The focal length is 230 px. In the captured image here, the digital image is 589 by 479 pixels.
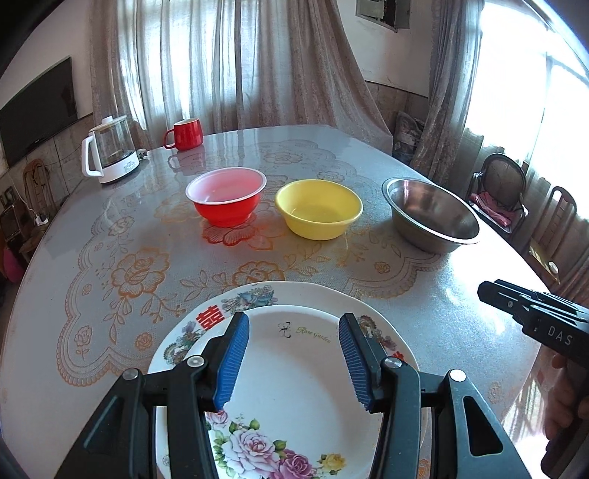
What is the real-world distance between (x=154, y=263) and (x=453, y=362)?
0.370 metres

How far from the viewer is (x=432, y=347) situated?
0.182 metres

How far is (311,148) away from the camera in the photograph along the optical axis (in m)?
0.592

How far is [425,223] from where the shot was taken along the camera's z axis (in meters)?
0.343

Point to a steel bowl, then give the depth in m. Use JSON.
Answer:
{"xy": [430, 215], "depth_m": 0.339}

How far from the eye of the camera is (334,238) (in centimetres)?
30.3

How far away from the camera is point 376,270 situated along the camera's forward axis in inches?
10.33

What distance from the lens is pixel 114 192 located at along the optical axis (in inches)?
16.19

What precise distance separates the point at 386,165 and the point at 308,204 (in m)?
0.329

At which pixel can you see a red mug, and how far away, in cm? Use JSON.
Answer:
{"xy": [185, 134], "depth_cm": 56.5}

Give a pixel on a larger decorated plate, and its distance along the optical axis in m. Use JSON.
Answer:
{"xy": [265, 295], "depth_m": 0.184}

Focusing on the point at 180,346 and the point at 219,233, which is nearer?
the point at 180,346

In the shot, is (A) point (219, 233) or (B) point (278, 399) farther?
(A) point (219, 233)

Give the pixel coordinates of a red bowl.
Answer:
[226,201]

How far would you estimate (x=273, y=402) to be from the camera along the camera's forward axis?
0.143m

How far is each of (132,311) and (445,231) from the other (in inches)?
18.36

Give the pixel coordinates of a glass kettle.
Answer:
[109,150]

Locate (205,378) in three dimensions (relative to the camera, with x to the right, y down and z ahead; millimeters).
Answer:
(-31, 48, 64)

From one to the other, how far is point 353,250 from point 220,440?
0.255 meters

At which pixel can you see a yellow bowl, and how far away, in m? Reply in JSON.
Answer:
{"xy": [319, 208], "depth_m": 0.345}

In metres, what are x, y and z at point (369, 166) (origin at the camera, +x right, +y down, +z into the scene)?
(0.181, -0.179, 0.516)

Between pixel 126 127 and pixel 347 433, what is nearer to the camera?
pixel 347 433

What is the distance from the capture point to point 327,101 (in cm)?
153.5
